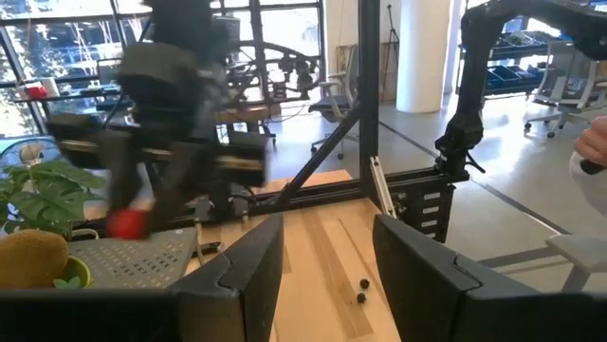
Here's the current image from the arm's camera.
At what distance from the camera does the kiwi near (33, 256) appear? Around 245 millimeters.
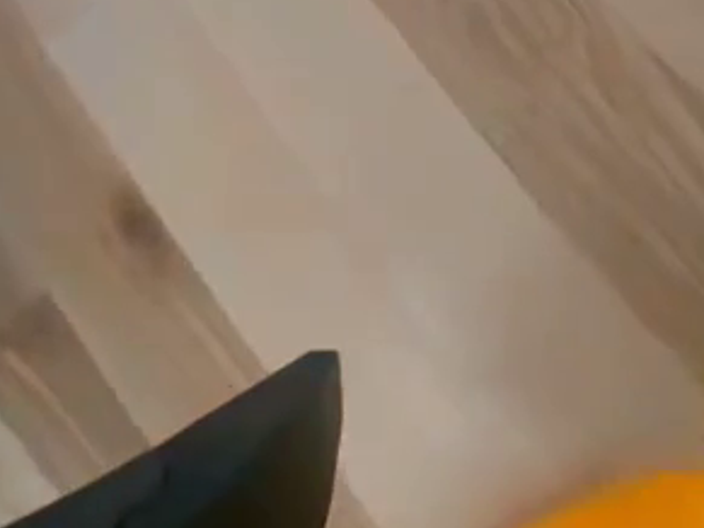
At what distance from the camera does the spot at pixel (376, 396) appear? Around 212 millimeters.
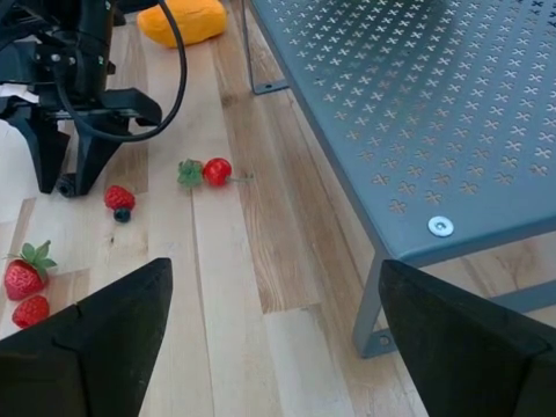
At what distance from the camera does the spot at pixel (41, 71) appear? Around 305 millimeters.
